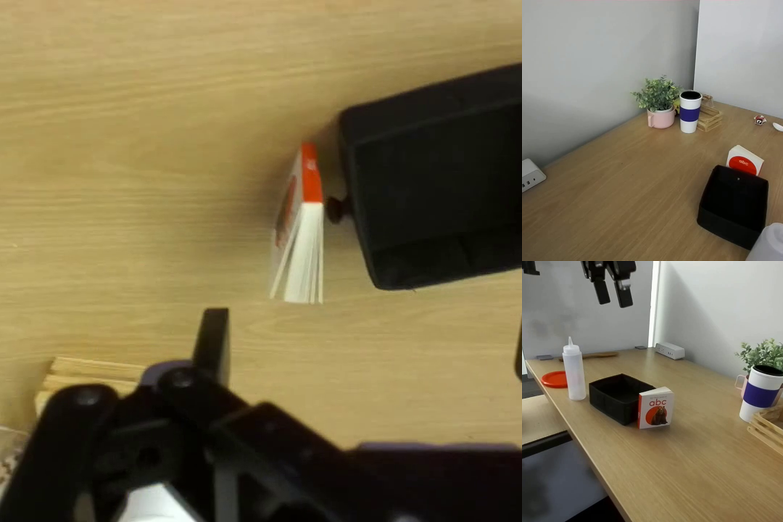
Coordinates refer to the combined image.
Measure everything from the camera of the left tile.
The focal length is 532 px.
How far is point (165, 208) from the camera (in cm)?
47.3
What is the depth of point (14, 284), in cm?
52.6
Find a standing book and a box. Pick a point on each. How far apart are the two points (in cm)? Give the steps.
Standing book: at (305, 225), depth: about 36.9 cm
Box: at (466, 100), depth: about 37.0 cm
Offset across the image: about 14.2 cm
Depth offset = 37.0 - 36.9 = 0.1 cm
Total distance = sqrt(offset across the image^2 + depth offset^2) = sqrt(14.2^2 + 0.1^2) = 14.2 cm
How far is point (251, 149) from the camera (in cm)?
44.0
